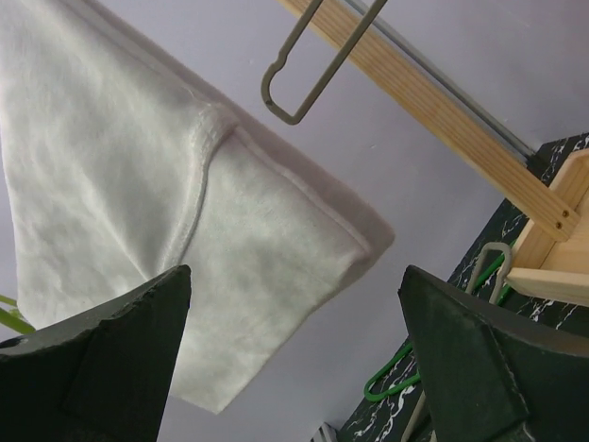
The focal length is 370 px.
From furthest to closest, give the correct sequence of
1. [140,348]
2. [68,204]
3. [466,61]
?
[466,61] > [68,204] > [140,348]

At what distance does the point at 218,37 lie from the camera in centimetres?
74.2

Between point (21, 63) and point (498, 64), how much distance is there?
0.726 meters

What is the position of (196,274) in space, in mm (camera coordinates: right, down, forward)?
(-42, 23, 159)

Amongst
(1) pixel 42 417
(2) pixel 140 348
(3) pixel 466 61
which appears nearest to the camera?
(1) pixel 42 417

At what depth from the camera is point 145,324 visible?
10.6 cm

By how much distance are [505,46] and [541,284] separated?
402 mm

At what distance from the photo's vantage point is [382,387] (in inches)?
27.12

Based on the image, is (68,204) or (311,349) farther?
(311,349)

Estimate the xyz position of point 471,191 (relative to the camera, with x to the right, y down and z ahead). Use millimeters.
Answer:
(391, -66, 813)

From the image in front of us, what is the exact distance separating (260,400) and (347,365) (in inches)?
7.80

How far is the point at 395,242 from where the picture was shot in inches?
31.22

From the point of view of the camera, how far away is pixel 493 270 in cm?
63.2

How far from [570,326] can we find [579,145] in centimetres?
38.1

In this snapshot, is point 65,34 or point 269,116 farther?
point 269,116

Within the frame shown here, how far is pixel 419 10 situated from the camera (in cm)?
67.3

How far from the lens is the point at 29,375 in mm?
61

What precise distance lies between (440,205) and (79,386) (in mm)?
817

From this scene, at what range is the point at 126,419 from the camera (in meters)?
0.094

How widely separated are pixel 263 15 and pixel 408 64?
0.394 meters

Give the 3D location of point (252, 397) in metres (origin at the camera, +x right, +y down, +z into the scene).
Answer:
(-0.087, 0.365, 0.759)

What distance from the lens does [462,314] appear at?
3.67 inches
